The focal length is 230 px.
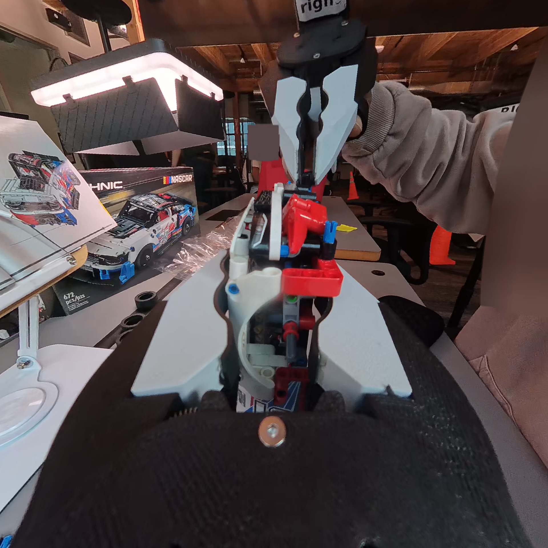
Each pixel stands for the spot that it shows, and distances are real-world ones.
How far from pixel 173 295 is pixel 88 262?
0.501 m

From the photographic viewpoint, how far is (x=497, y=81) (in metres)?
4.823

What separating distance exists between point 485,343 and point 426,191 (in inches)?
9.77

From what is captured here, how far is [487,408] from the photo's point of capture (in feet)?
0.978

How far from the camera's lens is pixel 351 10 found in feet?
9.407

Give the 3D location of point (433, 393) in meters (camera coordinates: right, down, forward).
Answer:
(0.043, 0.032, 0.062)

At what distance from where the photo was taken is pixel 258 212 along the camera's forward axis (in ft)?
0.362

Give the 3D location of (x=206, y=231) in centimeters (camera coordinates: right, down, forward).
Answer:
(-25.9, -16.2, 88.7)

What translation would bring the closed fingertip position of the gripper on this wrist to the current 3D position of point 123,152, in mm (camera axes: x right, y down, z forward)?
(-353, -270, 387)

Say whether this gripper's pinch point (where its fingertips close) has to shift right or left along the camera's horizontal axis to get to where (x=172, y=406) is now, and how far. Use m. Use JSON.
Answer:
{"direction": "left", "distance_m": 0.026}

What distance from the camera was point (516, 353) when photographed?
0.296 m

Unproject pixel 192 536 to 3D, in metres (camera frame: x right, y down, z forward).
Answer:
(-0.013, 0.043, 0.037)

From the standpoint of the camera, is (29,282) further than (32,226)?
No

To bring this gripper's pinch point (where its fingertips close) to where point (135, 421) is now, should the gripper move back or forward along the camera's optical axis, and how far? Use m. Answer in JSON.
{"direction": "back", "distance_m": 0.098}

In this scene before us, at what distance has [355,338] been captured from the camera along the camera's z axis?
77 mm

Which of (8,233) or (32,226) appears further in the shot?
(32,226)

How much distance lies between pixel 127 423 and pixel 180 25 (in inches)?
188.52

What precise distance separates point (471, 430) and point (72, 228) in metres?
0.468

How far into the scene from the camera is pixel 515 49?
14.617 feet

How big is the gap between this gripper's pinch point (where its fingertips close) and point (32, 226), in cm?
32.9

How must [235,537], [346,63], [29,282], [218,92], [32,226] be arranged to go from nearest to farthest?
1. [235,537]
2. [346,63]
3. [29,282]
4. [32,226]
5. [218,92]

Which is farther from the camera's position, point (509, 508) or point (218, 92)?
point (218, 92)

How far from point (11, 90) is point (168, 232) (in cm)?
463.3

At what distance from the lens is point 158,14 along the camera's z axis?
311.1 cm

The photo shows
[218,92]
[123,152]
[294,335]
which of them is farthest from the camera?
[123,152]

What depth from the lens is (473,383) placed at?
0.331m

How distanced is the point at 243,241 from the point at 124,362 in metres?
0.059
